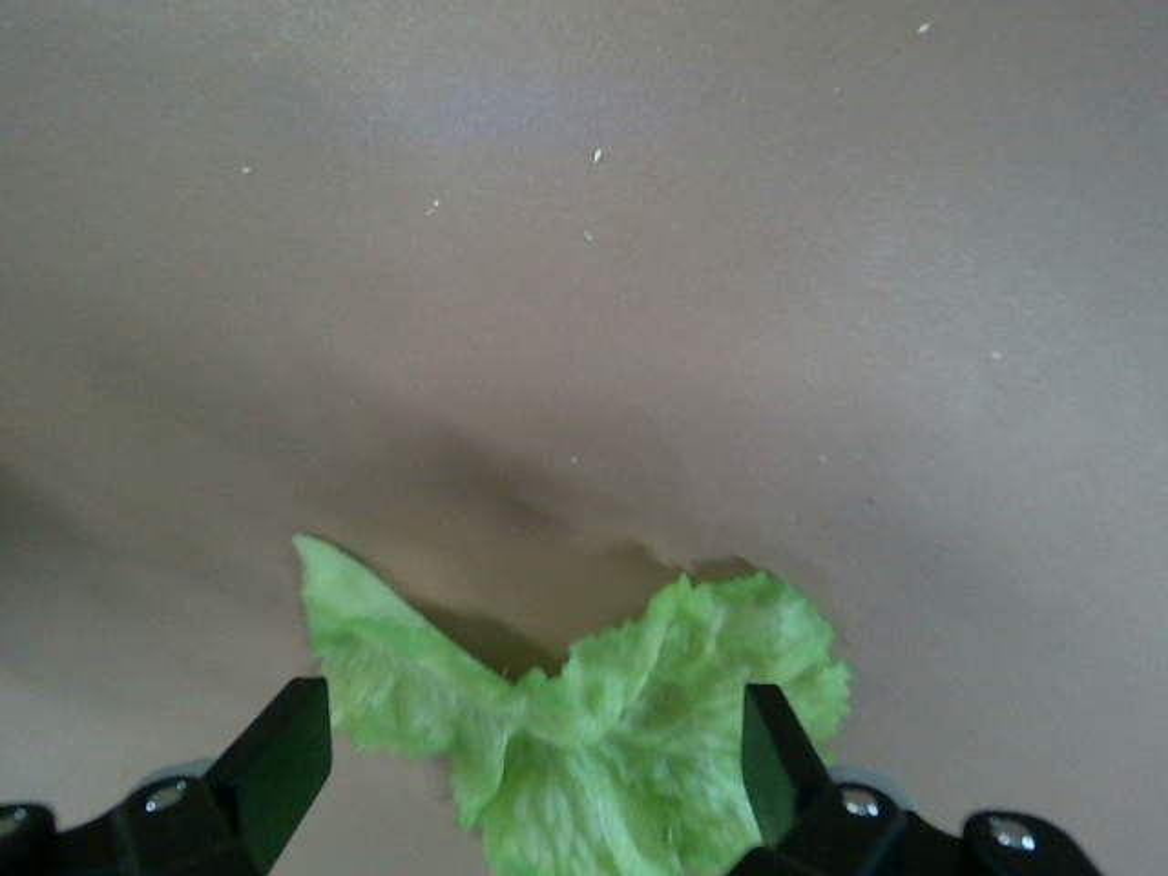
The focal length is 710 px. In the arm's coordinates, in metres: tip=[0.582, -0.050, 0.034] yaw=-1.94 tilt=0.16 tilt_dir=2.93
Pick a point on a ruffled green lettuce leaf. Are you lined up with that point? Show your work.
Ruffled green lettuce leaf: at (597, 767)
Spot straight below the gripper: (545, 619)
Gap right in the image ≈ 0.014 m
Gap up in the image ≈ -0.042 m
Image right, in the arm's axes = (cos(yaw), sin(yaw)) = (cos(-1.94), sin(-1.94)) = (-0.361, -0.933)
Image up, in the arm's axes = (-sin(yaw), cos(yaw)) = (0.933, -0.361)
Move = gap right × image right + gap up × image up = 0.014 × (-0.361, -0.933) + (-0.042) × (0.933, -0.361) = (-0.044, 0.002) m
Target = tip + move = (0.582, -0.050) + (-0.044, 0.002) = (0.538, -0.048) m
Length of the move = √((-0.044)² + 0.002²) = 0.044 m
Lined up (within 0.02 m)? 0.044 ≥ 0.02, so no
